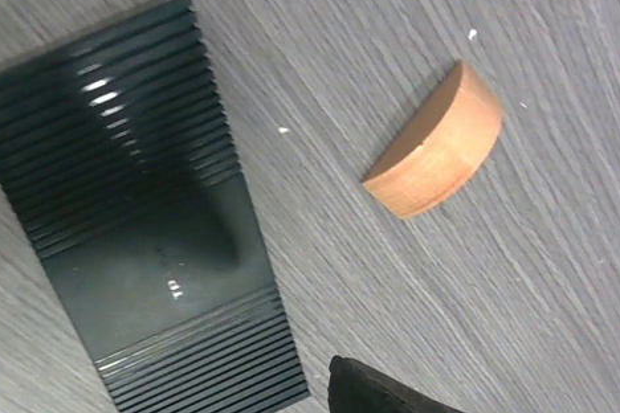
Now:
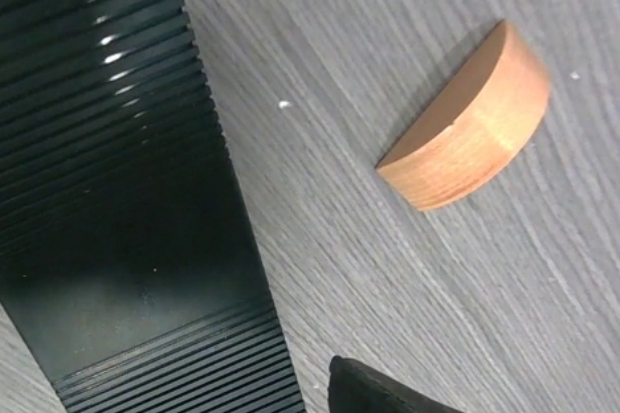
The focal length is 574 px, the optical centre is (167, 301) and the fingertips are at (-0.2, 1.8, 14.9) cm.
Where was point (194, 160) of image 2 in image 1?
[213, 175]
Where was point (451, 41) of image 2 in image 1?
[418, 78]
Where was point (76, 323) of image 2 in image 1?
[116, 311]
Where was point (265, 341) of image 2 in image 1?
[271, 327]
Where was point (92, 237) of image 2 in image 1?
[131, 237]
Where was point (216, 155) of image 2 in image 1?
[231, 170]
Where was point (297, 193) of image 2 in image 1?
[295, 204]
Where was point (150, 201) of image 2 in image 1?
[178, 208]
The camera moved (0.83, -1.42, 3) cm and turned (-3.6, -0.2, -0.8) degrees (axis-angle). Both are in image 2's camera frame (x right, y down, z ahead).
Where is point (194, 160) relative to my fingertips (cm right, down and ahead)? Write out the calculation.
Match in image 1: (213, 175)
Lens distortion: small
Corrected for the turn = (213, 175) rotated by (3.6, 0.2, 0.8) degrees = (218, 137)
Shift in x = 218 − 194 = 24 px
Pixels from centre = 218 − 167 = 51 px
Depth = (focal length × move right − pixels from centre × move ahead) ÷ shift = (574 × 0.83 − 51 × 3) ÷ 24 = (476.42 − 153) ÷ 24 = 323.42 ÷ 24 = 13.5 cm
Right of the camera = (x − centre x) × depth ÷ focal length = (194 − 167) × 13.5 ÷ 574 = 0.6 cm
Down from the camera = (y − centre y) × depth ÷ focal length = (160 − 301) × 13.5 ÷ 574 = -3.3 cm
Offset = (right, down, depth) − fingertips = (0.6, -3.3, 13.5) − (-0.2, 1.8, 14.9) = (0.8, -5.1, -1.4) cm
Between the fingers? no
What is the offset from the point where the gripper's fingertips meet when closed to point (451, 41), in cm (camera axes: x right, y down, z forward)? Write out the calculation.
Match in image 1: (418, 78)
Lens distortion: small
Corrected for the turn = (418, 78) rotated by (3.6, 0.2, 0.8) degrees = (431, 39)
Shift in x = 431 − 451 = -20 px
Pixels from centre = 431 − 167 = 264 px
Depth = (focal length × move right − pixels from centre × move ahead) ÷ shift = (574 × 0.83 − 264 × 3) ÷ (-20) = (476.42 − 792) ÷ (-20) = -315.58 ÷ (-20) = 15.8 cm
Right of the camera ≈ 7.9 cm
Down from the camera ≈ -7.3 cm
Offset = (right, down, depth) − fingertips = (7.9, -7.3, 15.8) − (-0.2, 1.8, 14.9) = (8.1, -9.1, 0.9) cm
Between the fingers? no
